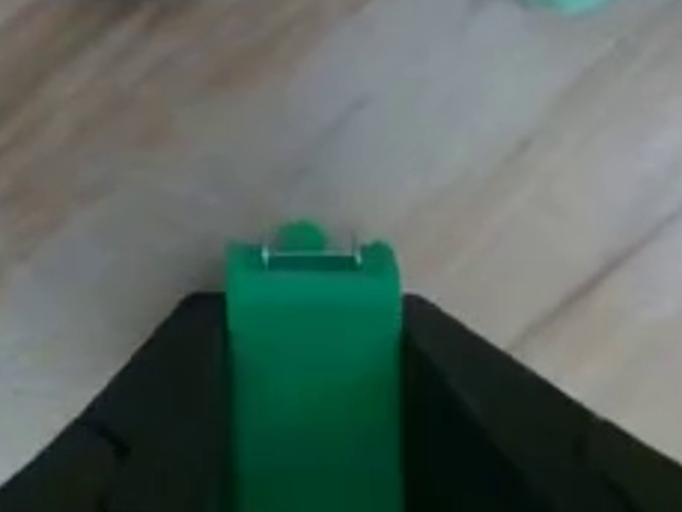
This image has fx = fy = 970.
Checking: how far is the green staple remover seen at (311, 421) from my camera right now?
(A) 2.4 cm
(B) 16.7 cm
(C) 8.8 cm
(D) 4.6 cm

C

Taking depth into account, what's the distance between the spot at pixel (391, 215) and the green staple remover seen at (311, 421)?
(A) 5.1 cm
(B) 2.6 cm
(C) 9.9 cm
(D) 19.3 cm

B

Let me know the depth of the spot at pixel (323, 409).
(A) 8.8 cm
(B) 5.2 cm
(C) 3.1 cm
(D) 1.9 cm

A

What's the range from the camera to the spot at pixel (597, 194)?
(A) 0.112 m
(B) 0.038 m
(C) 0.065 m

A

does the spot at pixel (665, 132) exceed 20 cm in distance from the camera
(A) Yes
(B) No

B

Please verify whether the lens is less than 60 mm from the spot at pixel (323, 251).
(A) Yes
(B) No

B

